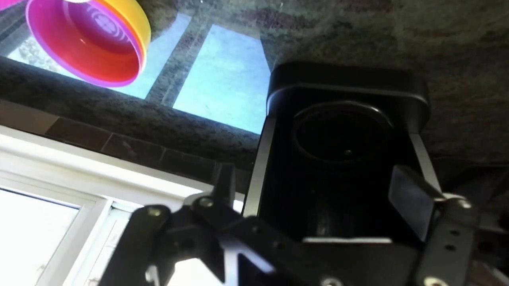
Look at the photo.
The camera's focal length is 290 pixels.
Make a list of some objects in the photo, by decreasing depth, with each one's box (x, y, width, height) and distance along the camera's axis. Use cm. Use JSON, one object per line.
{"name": "white window", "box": [0, 126, 221, 160], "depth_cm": 50.8}
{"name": "black coffee machine", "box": [243, 63, 197, 182], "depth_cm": 40.6}
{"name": "colorful plastic bowl", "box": [26, 0, 120, 87], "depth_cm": 36.5}

